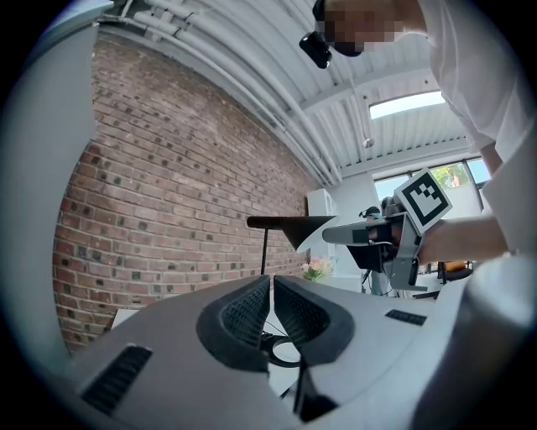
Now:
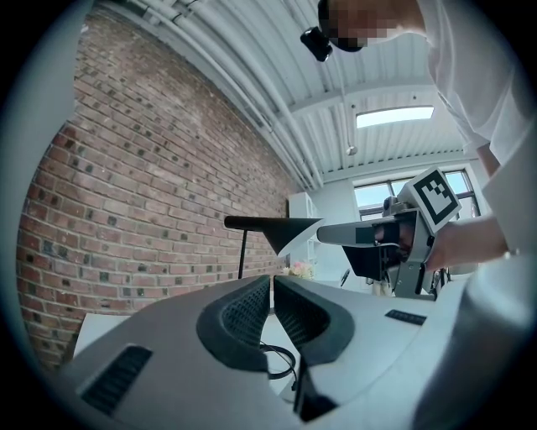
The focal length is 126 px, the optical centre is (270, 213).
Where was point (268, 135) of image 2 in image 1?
[282, 135]
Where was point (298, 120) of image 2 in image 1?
[310, 117]
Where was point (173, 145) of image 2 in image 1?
[193, 154]
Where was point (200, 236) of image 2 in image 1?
[224, 236]
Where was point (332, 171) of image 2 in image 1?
[350, 165]
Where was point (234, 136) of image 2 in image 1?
[249, 139]
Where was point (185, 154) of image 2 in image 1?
[206, 160]
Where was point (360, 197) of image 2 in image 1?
[380, 190]
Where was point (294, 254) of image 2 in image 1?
[313, 251]
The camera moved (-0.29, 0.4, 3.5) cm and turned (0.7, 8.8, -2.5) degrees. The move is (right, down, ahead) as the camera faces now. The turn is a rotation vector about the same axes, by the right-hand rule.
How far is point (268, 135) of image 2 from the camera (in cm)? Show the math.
Match in image 1: (282, 135)
Lens distortion: too large to triangulate
Depth by eye ≈ 155.9 cm
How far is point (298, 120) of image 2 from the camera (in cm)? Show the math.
Match in image 1: (310, 117)
Lens distortion: too large to triangulate
Depth by eye ≈ 163.7 cm
